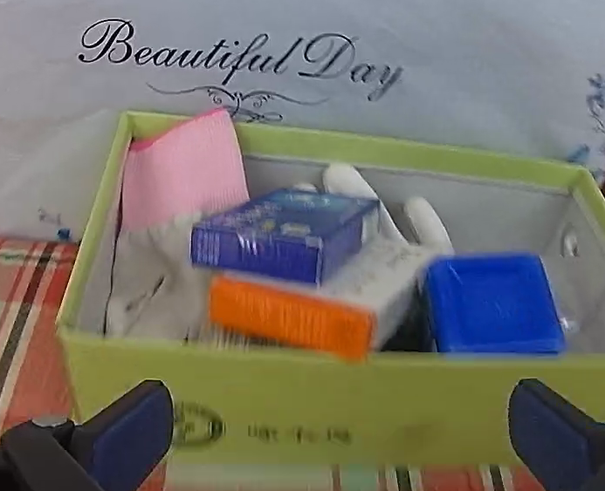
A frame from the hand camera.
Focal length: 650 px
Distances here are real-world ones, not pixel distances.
Q1. Pixel column 106, row 258 to pixel column 193, row 17, how far?
A1. I'd say 5.0 inches.

Q2. Say the depth of pixel column 246, row 22.
A2. Pixel column 246, row 22 sits about 12.3 inches away.

Q3. Is pixel column 466, row 311 more than 20 inches from where the picture was taken? True or false?
A3. false

Q4. Need the camera-distance difference: pixel column 577, row 235 minus pixel column 333, row 332.
A4. Something like 5.3 inches.

Q5. I need the actual distance from pixel column 55, row 397 to pixel column 333, row 332, not the on-screen one.
A5. Around 6.0 inches.

